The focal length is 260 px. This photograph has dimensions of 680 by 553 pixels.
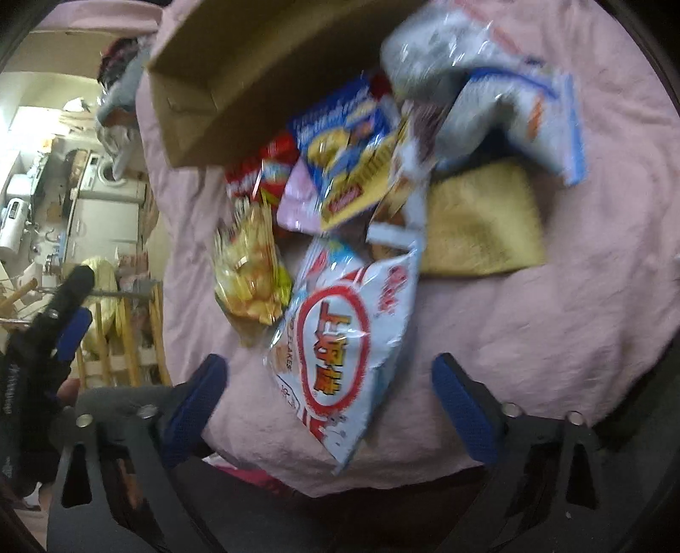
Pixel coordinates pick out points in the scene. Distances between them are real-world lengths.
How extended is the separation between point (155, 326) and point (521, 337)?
1.66m

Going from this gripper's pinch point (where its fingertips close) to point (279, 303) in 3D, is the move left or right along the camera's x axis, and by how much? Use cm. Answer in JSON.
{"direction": "left", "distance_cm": 3.2}

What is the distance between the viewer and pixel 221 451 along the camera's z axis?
236 mm

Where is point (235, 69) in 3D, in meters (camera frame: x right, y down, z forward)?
(-0.122, -0.277, 0.238)

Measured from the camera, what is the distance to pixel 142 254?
1.89 meters

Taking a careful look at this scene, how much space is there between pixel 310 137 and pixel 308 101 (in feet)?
0.27

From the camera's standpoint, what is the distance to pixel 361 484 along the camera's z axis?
6.37 inches

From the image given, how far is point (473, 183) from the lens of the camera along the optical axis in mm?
111

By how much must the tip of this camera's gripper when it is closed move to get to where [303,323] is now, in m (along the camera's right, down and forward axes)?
(-0.015, -0.016, 0.005)

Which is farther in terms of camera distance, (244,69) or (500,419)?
(244,69)

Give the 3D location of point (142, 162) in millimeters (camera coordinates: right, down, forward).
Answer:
(-721, -465, 740)

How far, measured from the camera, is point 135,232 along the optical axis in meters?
2.05

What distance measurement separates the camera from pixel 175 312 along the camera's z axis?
0.30 meters

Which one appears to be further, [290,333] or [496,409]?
[290,333]

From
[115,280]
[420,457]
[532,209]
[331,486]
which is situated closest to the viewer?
[532,209]

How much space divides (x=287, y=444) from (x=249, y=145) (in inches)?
11.17

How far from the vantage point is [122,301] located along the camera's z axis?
1299 mm

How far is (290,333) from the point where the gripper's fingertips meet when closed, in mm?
28

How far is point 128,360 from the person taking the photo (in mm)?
1216

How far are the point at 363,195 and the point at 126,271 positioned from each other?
2384 mm

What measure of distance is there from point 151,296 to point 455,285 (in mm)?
1650

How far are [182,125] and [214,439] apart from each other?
35.4 cm

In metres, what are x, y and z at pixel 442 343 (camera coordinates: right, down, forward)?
(0.061, 0.033, 0.129)

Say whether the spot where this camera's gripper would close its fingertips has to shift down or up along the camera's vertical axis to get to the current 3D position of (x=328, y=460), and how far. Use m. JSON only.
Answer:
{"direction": "down", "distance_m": 0.096}

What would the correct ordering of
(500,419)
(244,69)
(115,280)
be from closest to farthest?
(500,419), (244,69), (115,280)

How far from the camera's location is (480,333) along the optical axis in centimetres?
11.7
